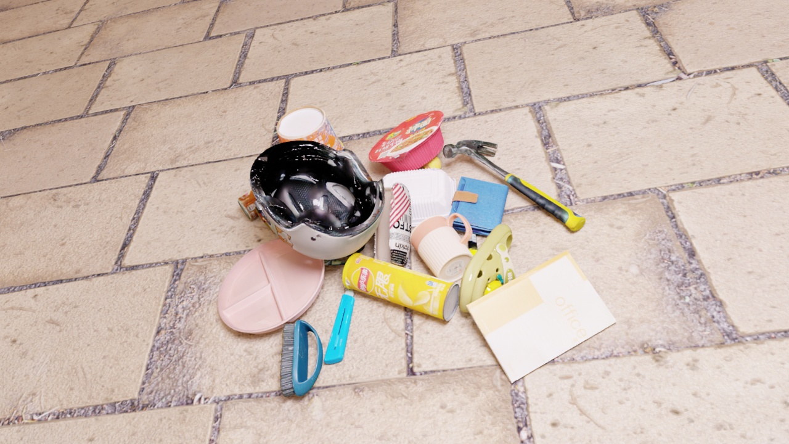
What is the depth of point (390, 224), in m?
1.08
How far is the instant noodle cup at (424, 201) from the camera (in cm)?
119.3
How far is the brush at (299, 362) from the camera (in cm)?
99.0
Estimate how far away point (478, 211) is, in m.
1.12
